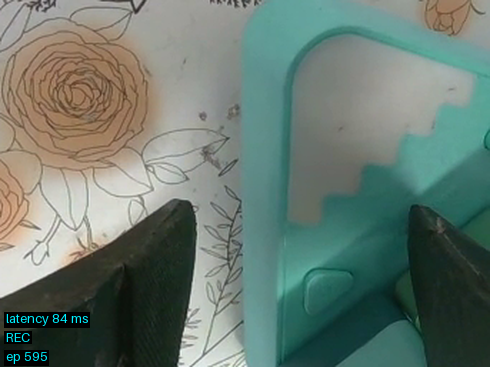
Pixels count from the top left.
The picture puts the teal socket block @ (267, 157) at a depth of 133 mm.
